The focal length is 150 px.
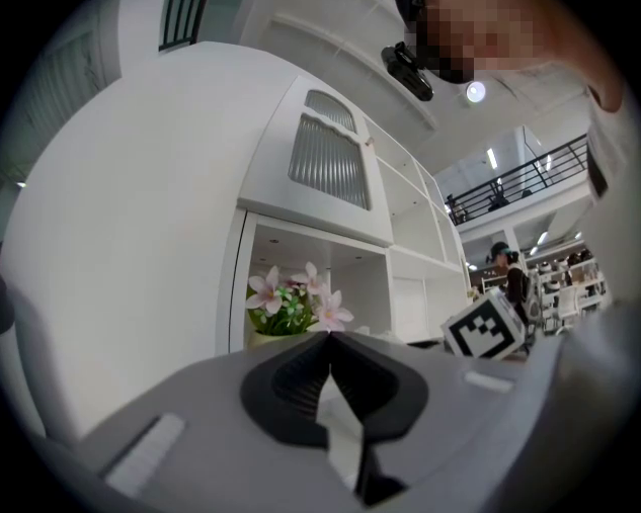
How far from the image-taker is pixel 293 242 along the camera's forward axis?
9.80 inches

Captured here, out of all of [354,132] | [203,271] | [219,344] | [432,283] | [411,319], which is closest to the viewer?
[219,344]

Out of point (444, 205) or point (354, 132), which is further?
point (444, 205)

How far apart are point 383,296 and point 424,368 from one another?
0.266 m

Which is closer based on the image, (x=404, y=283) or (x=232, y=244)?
(x=232, y=244)

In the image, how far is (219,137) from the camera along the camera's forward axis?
0.301 metres

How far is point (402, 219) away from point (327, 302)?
0.674m

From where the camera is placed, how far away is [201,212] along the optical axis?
0.822ft

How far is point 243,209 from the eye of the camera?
0.607ft

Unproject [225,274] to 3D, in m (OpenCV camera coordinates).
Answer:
(-0.109, 0.021, 0.158)

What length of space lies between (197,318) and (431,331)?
1052 millimetres

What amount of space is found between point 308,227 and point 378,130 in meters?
0.701

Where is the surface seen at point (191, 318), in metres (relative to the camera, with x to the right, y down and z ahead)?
(-0.216, 0.103, 0.203)

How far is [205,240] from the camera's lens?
0.800ft

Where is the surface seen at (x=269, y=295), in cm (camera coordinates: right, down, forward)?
(-7.2, 5.6, 20.7)

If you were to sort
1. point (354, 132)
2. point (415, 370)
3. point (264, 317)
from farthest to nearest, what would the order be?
1. point (354, 132)
2. point (264, 317)
3. point (415, 370)

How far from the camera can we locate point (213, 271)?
238 millimetres

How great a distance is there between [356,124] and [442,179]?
6.442 meters

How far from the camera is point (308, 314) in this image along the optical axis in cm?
22.6

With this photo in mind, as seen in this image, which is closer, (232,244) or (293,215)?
(232,244)

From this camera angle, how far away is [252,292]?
0.696ft

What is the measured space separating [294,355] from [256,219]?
0.174m

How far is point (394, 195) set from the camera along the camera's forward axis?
0.589 metres
